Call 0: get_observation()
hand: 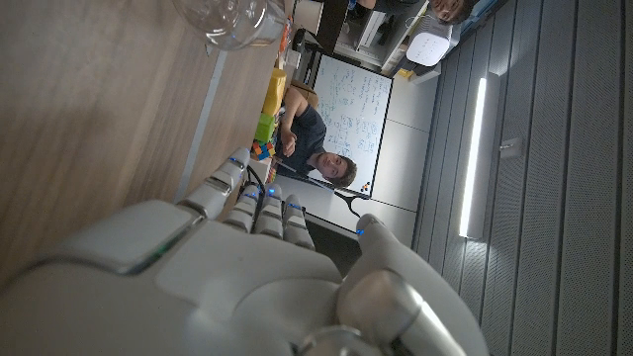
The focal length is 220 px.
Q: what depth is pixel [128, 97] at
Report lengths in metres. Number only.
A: 0.13
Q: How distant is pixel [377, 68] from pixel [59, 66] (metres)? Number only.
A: 2.51
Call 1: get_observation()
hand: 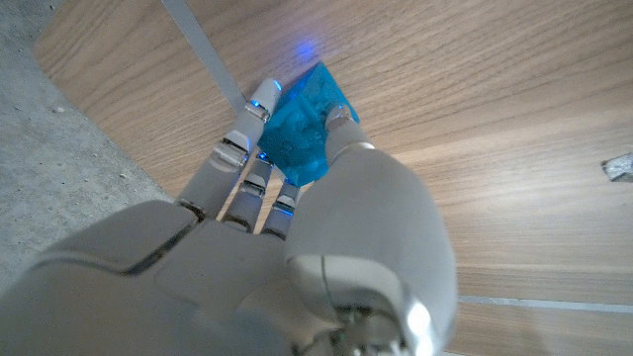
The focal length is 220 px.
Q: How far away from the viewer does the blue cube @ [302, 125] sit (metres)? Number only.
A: 0.14
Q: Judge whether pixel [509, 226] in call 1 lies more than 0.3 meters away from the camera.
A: Nope.
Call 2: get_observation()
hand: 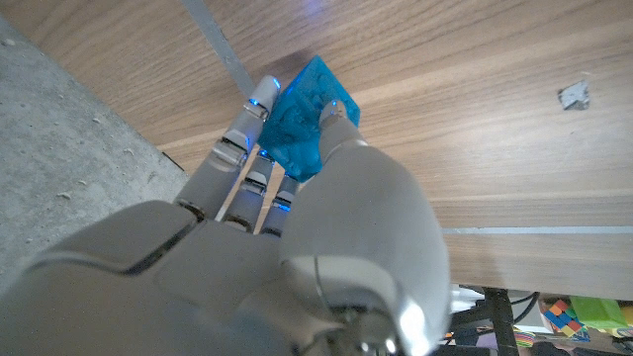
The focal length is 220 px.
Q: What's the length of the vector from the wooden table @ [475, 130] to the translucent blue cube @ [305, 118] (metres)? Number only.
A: 0.18
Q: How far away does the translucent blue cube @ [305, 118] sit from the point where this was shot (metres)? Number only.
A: 0.14
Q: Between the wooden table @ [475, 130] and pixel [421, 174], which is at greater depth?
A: pixel [421, 174]
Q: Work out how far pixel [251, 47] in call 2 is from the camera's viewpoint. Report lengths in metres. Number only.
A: 0.20
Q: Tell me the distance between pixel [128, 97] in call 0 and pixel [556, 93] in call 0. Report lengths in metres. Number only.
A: 2.02
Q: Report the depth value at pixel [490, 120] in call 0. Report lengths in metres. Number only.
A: 1.66
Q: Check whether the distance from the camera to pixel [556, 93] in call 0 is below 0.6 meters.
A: Nope.
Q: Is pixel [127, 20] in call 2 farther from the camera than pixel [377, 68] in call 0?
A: Nope.
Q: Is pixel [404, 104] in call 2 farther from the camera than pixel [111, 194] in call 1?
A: Nope.
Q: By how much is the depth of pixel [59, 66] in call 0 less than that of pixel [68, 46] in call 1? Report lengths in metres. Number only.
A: 0.12
